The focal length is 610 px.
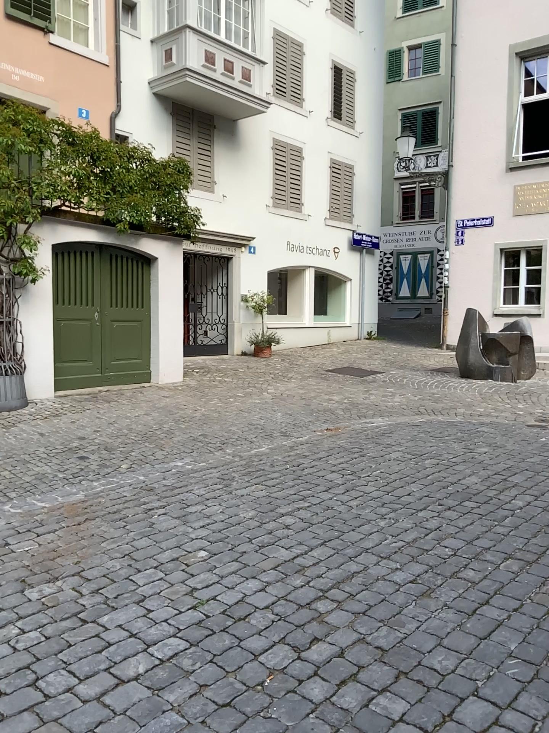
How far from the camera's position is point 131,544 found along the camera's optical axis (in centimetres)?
351

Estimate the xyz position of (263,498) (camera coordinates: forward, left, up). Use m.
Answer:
(4.34, 0.09, -0.95)

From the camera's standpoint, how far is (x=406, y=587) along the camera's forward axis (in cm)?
301

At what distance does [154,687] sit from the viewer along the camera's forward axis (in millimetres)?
2229

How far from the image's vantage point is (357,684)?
2.25 meters

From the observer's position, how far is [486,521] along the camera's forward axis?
3893 millimetres

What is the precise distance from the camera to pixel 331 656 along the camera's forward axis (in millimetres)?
2420

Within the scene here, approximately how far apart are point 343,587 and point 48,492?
2.46 m

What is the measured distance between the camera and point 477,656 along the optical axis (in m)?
2.43

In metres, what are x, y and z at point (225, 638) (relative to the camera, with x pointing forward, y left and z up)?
(2.54, 0.21, -1.14)

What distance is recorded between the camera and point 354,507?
4.17 metres

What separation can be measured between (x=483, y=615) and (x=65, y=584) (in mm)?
1999

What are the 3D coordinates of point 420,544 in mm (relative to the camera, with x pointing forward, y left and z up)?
(3537, -841, -1043)

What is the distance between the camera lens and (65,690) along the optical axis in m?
2.22

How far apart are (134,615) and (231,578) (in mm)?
552
